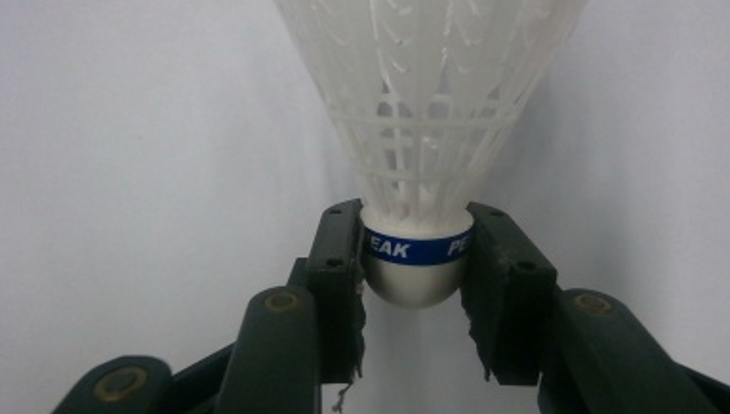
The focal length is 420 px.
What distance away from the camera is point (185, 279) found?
0.13 meters

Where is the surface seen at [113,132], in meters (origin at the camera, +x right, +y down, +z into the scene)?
(-0.074, -0.022, 0.123)

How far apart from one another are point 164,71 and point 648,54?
15.0cm

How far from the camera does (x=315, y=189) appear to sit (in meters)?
0.13

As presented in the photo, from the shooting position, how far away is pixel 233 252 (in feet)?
0.42

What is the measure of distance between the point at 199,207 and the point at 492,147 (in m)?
0.09

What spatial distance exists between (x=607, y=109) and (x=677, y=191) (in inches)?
1.49

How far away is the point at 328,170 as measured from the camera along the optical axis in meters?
0.13

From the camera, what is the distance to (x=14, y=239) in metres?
0.12

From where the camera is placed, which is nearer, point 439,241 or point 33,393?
point 439,241

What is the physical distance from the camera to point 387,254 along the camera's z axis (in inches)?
2.96

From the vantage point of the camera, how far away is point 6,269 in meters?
0.12

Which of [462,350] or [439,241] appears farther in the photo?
[462,350]

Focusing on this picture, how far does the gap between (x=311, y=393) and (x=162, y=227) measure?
97mm

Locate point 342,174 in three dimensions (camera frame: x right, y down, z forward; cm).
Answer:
(-0.7, -1.0, 12.9)

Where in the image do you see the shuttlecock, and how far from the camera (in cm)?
(422, 130), 6.1 cm

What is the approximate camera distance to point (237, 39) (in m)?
0.12
